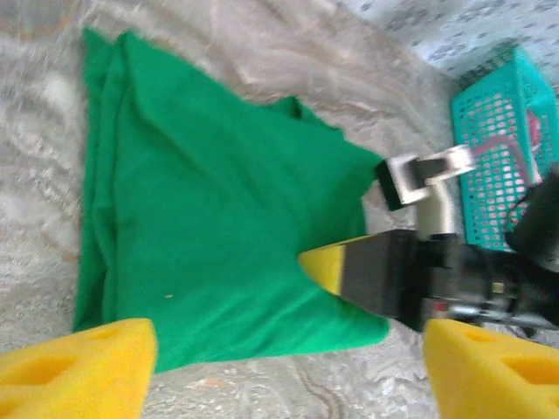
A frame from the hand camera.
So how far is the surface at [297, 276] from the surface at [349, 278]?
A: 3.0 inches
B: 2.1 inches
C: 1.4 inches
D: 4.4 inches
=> C
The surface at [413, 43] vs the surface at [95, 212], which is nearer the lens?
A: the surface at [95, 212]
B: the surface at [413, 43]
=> A
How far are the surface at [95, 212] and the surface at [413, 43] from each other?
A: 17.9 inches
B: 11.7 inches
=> A
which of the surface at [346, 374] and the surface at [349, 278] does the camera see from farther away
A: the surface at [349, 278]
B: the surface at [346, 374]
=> B
